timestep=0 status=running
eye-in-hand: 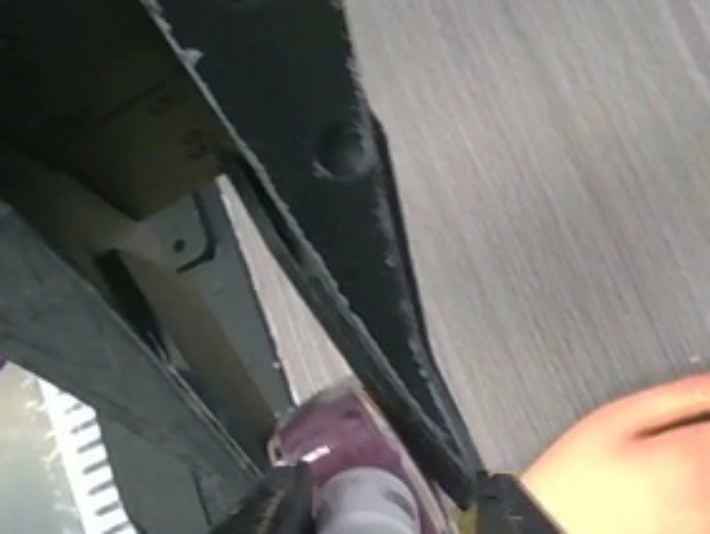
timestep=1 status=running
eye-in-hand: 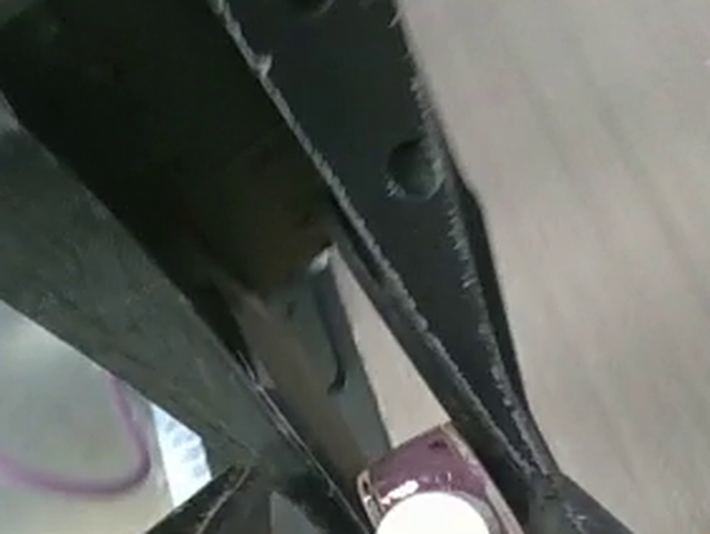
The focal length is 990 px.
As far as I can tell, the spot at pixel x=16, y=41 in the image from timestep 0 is twelve centimetres from the camera.
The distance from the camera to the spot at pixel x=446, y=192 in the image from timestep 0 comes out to forty-five centimetres.
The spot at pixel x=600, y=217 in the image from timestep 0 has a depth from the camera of forty-two centimetres.
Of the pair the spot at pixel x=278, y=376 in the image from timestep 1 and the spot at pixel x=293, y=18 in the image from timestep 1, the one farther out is the spot at pixel x=278, y=376 in the image from timestep 1.
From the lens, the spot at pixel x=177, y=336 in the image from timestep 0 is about fifteen centimetres away.
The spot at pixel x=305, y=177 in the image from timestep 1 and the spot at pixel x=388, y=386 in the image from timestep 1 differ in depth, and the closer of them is the spot at pixel x=305, y=177 in the image from timestep 1.
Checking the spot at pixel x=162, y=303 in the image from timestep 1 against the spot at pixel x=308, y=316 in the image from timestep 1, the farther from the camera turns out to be the spot at pixel x=308, y=316 in the image from timestep 1.
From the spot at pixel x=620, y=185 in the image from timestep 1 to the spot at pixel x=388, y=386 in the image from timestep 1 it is fifteen centimetres.
